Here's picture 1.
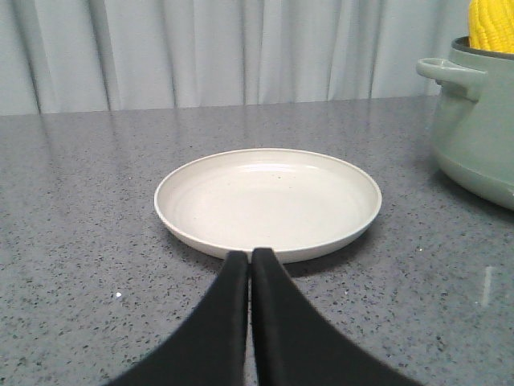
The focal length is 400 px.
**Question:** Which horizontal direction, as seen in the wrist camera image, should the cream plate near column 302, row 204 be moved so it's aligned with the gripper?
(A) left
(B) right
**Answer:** A

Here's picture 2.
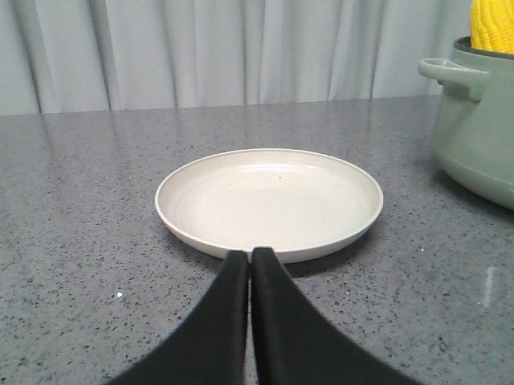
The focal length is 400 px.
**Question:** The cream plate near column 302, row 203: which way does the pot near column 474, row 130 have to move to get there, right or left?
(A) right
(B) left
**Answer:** B

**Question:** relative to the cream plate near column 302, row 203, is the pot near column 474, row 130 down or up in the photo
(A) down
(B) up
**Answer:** B

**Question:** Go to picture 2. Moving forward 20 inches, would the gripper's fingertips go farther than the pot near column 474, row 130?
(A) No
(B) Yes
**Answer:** B

